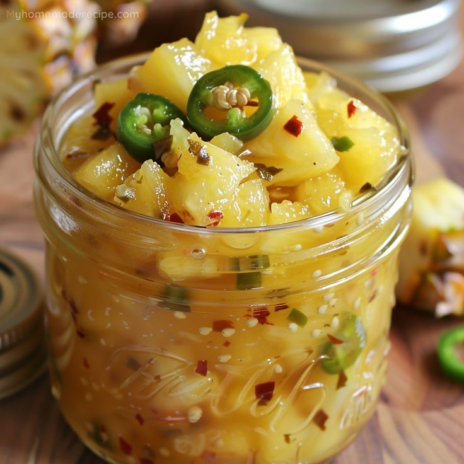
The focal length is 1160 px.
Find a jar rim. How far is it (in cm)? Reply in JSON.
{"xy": [312, 222], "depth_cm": 24.9}
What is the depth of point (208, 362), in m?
0.26
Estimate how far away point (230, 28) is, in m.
0.28
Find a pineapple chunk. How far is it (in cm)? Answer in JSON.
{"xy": [361, 134], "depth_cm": 26.7}
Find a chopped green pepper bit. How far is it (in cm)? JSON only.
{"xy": [231, 103], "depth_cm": 25.7}
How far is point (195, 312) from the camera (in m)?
0.25
